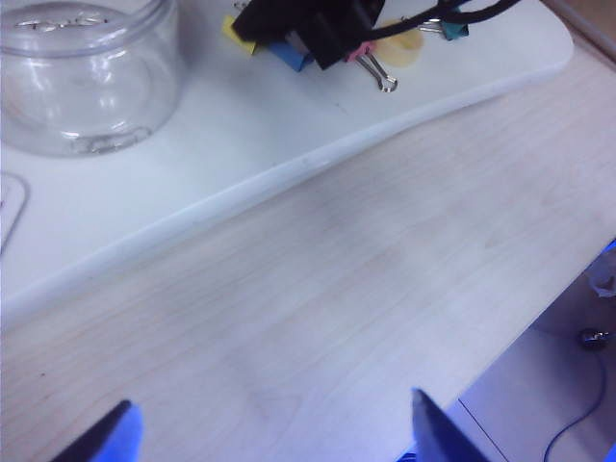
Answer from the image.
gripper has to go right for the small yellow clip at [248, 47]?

No.

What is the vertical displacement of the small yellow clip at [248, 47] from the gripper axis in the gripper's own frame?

48 mm up.

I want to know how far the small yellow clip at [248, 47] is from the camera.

267 mm.

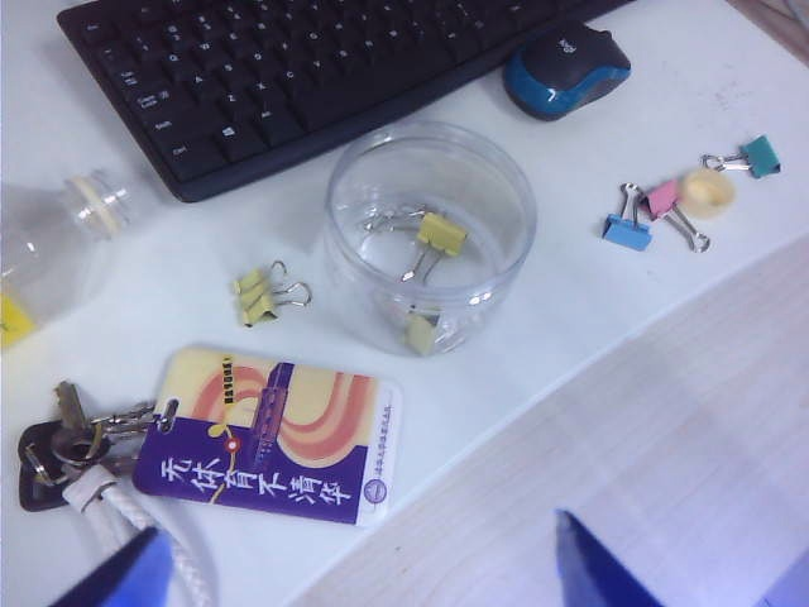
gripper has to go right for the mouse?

Yes.

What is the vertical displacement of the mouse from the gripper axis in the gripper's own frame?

33 mm up.

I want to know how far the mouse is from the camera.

366 mm.

